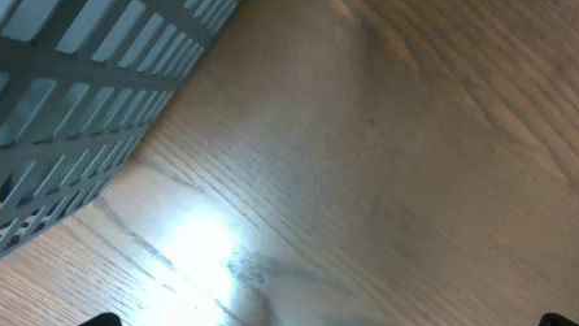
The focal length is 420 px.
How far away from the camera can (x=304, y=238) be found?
35.4 centimetres

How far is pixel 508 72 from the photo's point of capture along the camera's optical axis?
334 mm

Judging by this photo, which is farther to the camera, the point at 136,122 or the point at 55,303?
the point at 55,303

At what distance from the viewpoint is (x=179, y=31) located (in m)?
0.225

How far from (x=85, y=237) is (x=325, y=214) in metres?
0.201

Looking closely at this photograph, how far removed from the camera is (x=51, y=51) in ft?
0.431

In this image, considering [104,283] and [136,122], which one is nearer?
[136,122]

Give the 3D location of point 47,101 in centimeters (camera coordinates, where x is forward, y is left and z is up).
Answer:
(14.8, 8.0, 2.0)

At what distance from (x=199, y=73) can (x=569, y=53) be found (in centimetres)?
30.1

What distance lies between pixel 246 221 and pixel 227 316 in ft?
0.282

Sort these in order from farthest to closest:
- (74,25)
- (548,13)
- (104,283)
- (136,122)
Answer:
(104,283)
(548,13)
(136,122)
(74,25)

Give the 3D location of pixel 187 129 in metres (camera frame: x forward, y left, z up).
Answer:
(0.351, 0.081, 0.027)

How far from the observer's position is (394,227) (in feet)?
1.148

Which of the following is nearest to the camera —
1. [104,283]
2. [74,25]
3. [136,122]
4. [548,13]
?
[74,25]

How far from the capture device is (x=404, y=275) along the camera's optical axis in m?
0.353

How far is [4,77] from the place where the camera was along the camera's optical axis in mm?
120

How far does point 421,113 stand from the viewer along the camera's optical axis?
1.118 feet

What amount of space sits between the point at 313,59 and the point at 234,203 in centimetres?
13.4

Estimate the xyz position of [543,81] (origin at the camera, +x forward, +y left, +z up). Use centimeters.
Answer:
(33.3, -20.9, 6.8)

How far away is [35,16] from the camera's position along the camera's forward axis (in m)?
0.115

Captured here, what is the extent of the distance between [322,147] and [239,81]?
0.278 ft

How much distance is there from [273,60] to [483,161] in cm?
19.2
